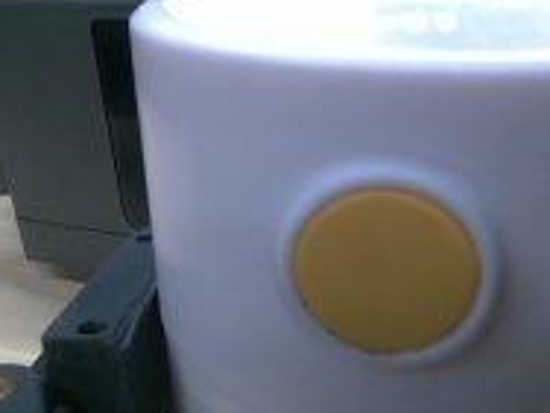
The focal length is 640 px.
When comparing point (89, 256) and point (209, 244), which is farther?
point (89, 256)

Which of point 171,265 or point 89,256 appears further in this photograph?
point 89,256

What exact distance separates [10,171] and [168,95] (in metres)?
0.249

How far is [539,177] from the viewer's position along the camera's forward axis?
0.051 m

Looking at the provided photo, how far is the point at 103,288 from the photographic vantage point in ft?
0.270

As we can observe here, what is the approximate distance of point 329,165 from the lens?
0.053 meters

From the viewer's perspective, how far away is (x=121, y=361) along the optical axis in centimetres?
7.1

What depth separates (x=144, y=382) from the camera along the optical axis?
77mm

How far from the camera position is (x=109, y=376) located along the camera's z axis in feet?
0.232

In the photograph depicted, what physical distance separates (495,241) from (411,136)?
1.2 cm

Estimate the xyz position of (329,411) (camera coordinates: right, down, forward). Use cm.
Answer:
(0.5, 2.0, 6.2)

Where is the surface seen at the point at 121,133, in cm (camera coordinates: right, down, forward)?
(-5.7, -2.7, 24.7)

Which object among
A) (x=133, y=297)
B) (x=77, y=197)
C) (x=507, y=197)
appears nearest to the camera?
(x=507, y=197)

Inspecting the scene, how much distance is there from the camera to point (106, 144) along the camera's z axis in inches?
10.01

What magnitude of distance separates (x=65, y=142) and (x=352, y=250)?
229 mm

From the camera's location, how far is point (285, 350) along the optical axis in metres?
0.062

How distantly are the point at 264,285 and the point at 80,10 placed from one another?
0.660 ft
